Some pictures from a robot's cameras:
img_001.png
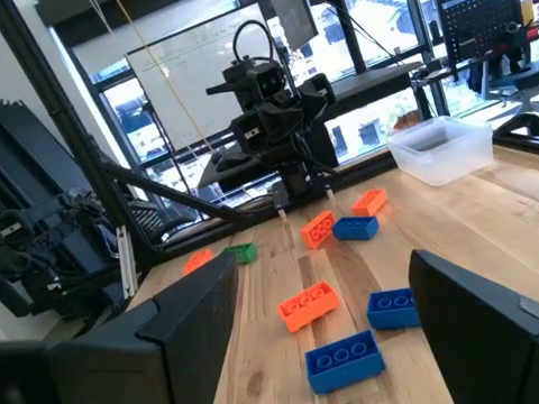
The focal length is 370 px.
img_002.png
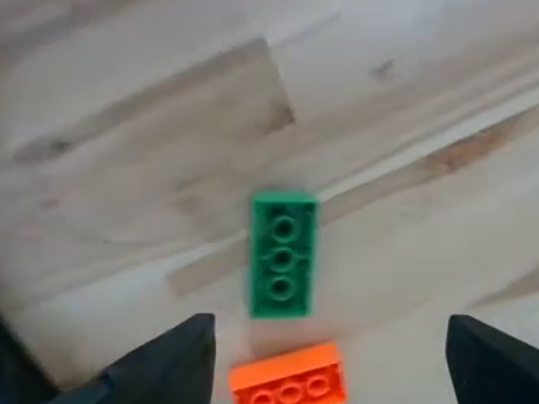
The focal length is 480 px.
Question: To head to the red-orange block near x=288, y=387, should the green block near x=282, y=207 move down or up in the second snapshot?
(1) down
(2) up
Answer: 1

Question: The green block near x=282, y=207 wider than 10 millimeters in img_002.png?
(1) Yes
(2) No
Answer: 1

